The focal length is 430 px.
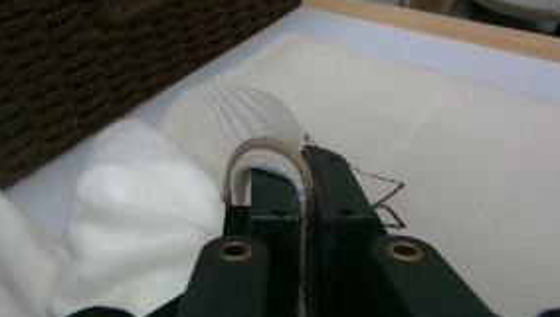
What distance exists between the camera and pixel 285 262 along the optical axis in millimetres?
81

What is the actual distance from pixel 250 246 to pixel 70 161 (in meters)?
0.249

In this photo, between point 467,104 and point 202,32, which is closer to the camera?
point 467,104

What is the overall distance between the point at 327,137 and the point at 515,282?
13.1 centimetres

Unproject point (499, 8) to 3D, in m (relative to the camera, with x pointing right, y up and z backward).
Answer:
(0.805, 0.551, -1.610)

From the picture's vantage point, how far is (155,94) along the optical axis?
332 millimetres

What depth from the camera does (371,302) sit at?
74 mm

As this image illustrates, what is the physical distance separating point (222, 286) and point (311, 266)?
27 millimetres

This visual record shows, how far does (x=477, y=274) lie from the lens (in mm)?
200

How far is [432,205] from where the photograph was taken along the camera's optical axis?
233 mm

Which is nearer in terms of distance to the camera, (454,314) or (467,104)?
(454,314)

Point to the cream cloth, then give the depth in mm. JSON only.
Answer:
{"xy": [533, 185], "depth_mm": 241}

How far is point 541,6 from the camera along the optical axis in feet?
5.076

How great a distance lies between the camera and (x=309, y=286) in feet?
0.279

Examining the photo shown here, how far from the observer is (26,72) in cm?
24.7

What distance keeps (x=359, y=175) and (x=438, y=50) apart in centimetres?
17.2

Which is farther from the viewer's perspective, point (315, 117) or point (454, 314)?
point (315, 117)

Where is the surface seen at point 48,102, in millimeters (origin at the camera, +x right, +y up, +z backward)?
(-147, 36, -264)
